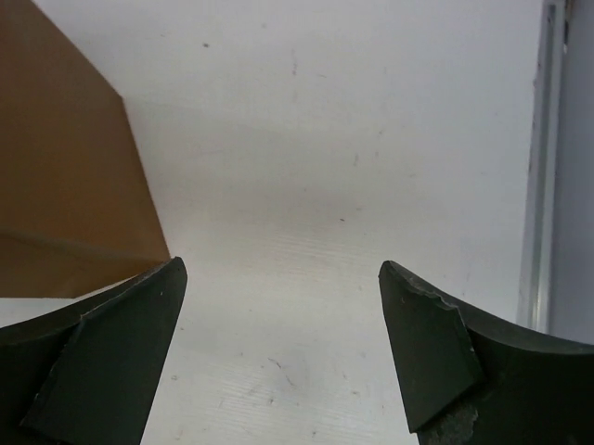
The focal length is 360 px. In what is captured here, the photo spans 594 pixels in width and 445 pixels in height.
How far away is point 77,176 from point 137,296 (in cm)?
20.9

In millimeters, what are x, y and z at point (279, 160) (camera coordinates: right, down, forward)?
(-20, -75, 405)

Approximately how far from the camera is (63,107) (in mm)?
280

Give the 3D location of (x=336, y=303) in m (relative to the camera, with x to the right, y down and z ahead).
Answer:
(0.040, 0.078, 0.375)

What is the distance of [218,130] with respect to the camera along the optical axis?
1.358ft

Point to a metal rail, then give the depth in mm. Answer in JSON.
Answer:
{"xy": [548, 176], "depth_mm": 402}

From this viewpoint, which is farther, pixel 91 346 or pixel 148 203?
pixel 148 203

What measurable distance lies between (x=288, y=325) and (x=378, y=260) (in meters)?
0.116

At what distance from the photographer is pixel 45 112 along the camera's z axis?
9.90 inches

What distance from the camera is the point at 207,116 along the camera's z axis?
1.370ft

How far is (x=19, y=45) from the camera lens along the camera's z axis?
247mm

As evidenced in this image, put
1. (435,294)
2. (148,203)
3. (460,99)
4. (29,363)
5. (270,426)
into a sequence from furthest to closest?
(460,99)
(148,203)
(270,426)
(435,294)
(29,363)

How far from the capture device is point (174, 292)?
137 mm

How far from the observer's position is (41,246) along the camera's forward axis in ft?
0.738

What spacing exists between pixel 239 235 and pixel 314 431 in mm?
210

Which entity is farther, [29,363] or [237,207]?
[237,207]

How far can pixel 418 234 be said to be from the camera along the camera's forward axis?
1.265 ft

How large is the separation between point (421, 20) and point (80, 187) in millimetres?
414
